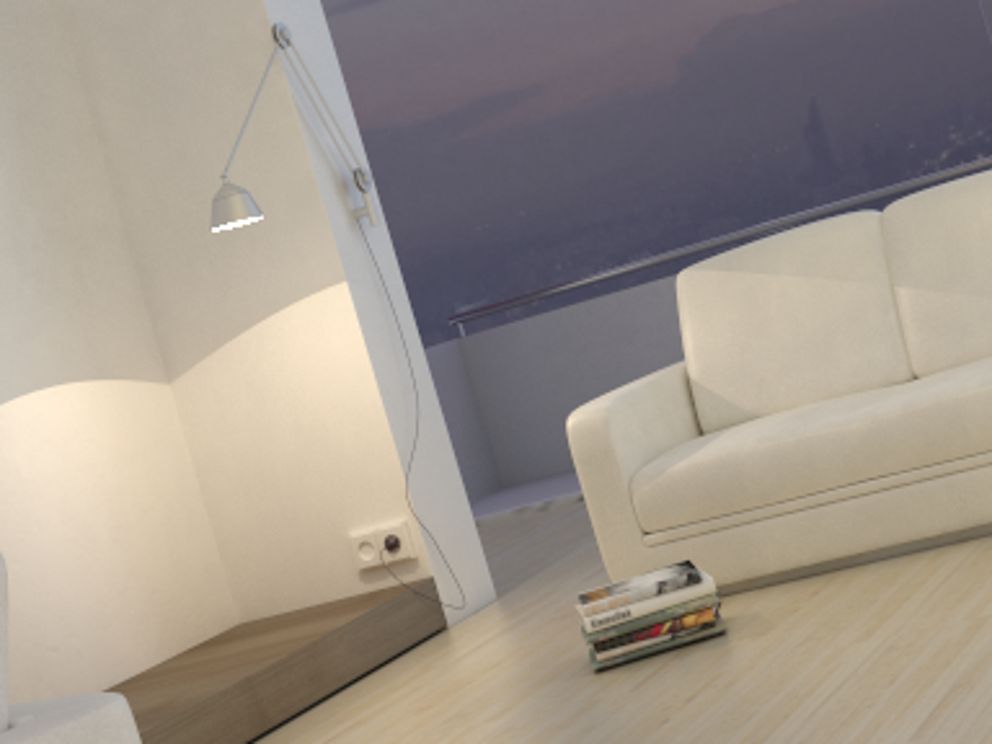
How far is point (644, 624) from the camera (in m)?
5.477
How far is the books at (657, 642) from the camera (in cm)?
548.8
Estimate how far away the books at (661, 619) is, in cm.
548.7
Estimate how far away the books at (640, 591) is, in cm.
549.1
